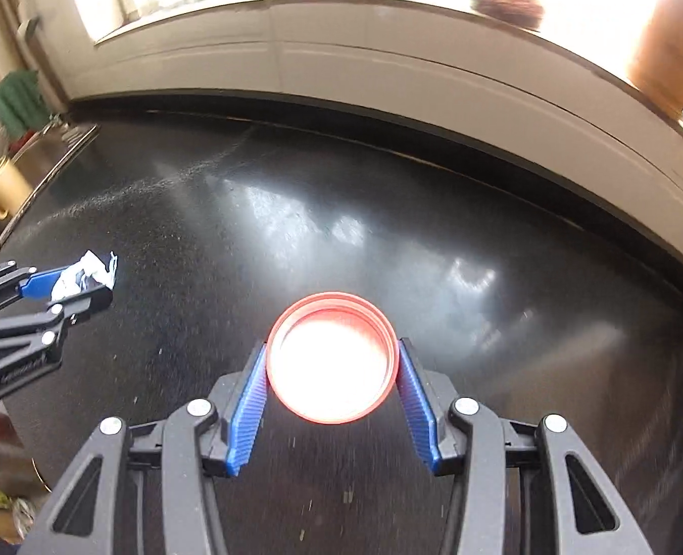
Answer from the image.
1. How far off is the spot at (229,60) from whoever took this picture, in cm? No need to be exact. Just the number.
31
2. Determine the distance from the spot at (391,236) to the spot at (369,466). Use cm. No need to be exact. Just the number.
19
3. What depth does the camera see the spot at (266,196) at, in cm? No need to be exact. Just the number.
30
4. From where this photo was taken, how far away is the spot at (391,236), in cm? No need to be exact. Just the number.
27
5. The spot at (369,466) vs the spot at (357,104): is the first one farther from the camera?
no
